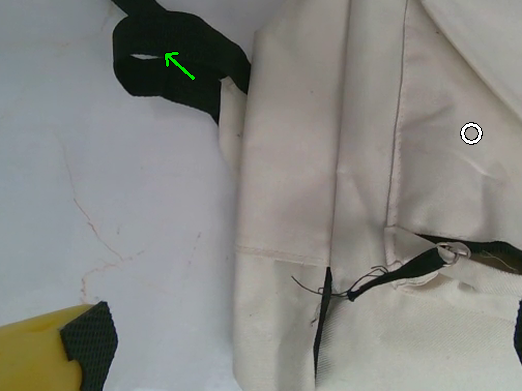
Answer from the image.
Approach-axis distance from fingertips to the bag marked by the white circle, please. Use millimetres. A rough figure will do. 130 mm
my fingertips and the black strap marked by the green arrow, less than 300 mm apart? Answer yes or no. yes
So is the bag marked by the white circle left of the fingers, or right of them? right
